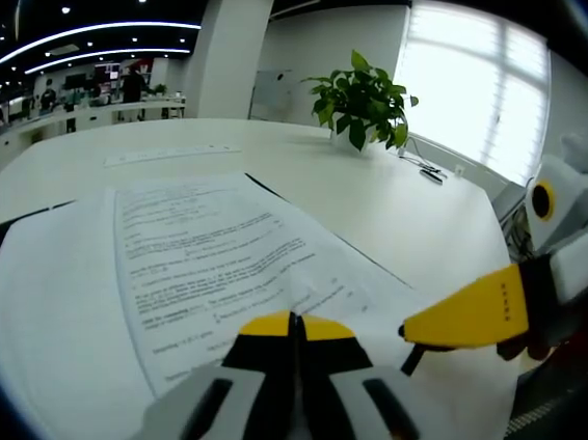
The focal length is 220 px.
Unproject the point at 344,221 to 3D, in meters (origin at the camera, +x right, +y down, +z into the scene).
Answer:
(0.060, 0.002, 0.258)

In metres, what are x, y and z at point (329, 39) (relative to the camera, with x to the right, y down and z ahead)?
(0.477, -2.407, 2.165)

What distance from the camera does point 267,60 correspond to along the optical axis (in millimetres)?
2933

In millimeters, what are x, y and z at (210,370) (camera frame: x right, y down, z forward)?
(-27, 49, 55)

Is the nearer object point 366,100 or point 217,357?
point 217,357

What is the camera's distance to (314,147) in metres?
0.631

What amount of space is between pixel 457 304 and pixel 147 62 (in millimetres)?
7374

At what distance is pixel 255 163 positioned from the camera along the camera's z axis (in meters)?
0.386

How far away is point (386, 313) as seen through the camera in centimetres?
12.8

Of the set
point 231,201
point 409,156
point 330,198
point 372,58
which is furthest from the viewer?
point 372,58

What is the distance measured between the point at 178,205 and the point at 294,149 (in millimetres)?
416

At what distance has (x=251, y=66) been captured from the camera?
229.9 centimetres

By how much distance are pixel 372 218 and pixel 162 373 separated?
0.280 meters

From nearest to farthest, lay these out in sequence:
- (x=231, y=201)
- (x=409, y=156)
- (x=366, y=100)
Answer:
(x=231, y=201), (x=366, y=100), (x=409, y=156)

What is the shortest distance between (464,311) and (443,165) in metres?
2.222

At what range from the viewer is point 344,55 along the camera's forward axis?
6.911 ft

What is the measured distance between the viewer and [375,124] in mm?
645

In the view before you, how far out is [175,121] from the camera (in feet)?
2.305

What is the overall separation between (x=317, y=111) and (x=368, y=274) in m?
0.718

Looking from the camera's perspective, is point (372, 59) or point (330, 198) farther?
point (372, 59)

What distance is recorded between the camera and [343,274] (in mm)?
157

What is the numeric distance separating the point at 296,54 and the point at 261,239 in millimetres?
3417

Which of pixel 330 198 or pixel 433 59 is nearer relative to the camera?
pixel 330 198
